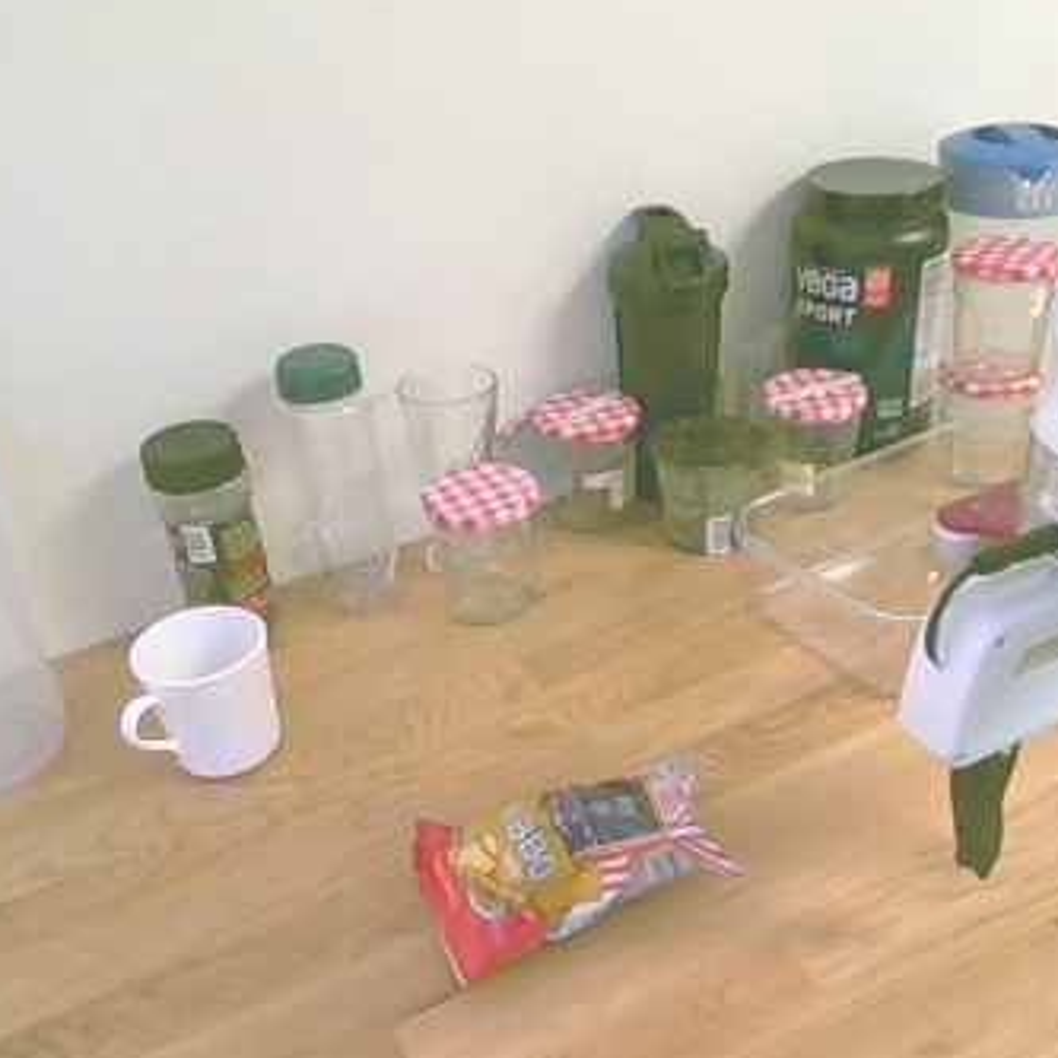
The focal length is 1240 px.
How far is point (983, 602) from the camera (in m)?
0.50
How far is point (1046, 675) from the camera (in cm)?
52.5
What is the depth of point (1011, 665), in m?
0.51
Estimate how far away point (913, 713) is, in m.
0.53
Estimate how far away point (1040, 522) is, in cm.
50.8
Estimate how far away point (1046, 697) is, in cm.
53.4
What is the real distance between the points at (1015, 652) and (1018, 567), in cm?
3.5
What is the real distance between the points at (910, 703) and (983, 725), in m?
0.03
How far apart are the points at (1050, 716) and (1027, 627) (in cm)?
6.3
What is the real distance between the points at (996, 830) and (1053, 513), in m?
0.16
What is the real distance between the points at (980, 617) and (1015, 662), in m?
0.03
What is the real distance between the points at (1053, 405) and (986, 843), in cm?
21.1
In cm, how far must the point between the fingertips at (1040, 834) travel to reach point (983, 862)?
5.1
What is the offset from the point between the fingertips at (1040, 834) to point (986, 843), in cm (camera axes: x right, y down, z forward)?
-4.1, -0.1, -4.2
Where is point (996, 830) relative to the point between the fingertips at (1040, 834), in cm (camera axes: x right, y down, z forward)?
-3.9, -0.8, -4.7
